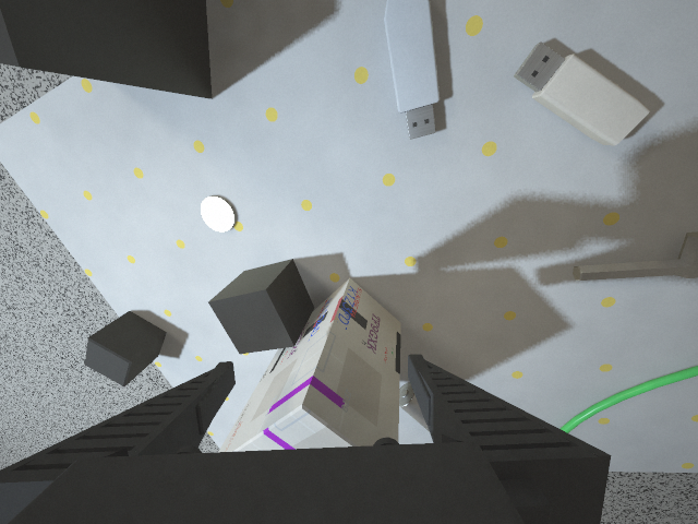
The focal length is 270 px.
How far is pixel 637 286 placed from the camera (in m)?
0.142

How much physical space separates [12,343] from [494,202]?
0.460 meters

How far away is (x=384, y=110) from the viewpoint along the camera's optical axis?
5.08 inches

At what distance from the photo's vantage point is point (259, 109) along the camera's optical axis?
0.139 m

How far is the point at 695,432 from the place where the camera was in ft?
0.570

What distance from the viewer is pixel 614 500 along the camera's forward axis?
0.705ft

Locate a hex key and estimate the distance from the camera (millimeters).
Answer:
(647, 268), 131 millimeters

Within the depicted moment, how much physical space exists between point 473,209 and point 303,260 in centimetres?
10.2

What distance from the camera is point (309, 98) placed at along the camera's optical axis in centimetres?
13.3

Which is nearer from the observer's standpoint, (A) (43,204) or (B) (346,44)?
(B) (346,44)

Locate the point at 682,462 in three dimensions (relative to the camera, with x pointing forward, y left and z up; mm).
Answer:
(186, -229, -137)

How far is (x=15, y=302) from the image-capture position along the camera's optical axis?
9.81 inches

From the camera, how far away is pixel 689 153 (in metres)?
0.115

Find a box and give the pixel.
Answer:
(328,381)

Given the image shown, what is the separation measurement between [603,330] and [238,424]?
0.207 m

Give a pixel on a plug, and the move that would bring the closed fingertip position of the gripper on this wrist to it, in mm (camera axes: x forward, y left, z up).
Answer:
[412, 62], offset (6, -38, 126)

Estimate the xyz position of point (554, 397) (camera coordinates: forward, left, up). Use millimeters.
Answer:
(183, -139, -91)

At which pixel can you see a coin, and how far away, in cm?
[218,213], 16.7 cm

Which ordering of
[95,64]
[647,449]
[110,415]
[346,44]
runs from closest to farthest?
[95,64] → [346,44] → [647,449] → [110,415]

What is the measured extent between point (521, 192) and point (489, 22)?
7.3cm

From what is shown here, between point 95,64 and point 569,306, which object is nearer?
point 95,64

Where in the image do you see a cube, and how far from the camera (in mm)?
[264,308], 145 mm
